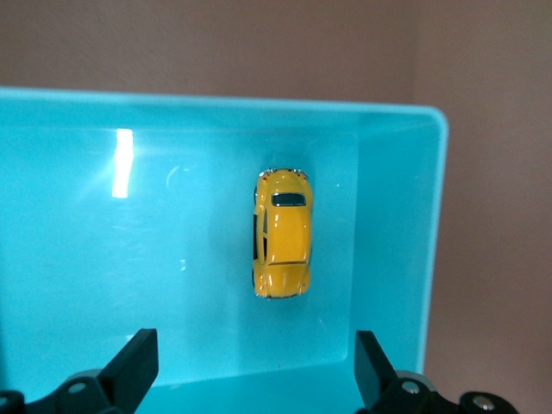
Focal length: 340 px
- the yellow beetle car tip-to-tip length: 9.1 cm.
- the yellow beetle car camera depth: 22.8 cm.
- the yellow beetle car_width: 4.1 cm.
